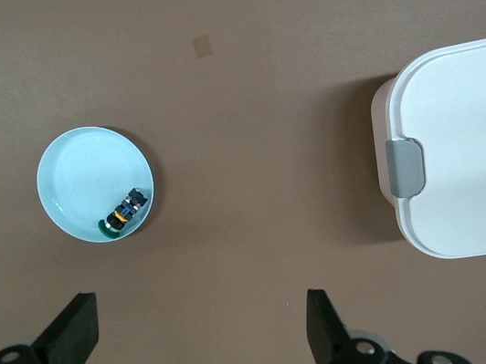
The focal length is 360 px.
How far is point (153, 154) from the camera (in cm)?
55.7
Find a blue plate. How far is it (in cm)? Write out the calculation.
Position in the image: (90, 166)
Endpoints: (52, 142), (137, 226)
Apparent size = √((137 − 52)² + (226 − 142)²) = 120 px
True size ≈ 18.7 cm
Distance = focal length × true size / apparent size = 360 × 18.7 / 120 = 56.1 cm
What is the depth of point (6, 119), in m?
0.560
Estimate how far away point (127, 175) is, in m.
0.563
